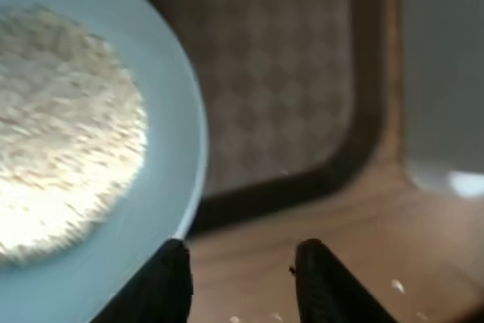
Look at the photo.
Please estimate the fingertips' distance from the white rice at (0, 119). Reply in plain English.
=> Looks like 10.9 cm.
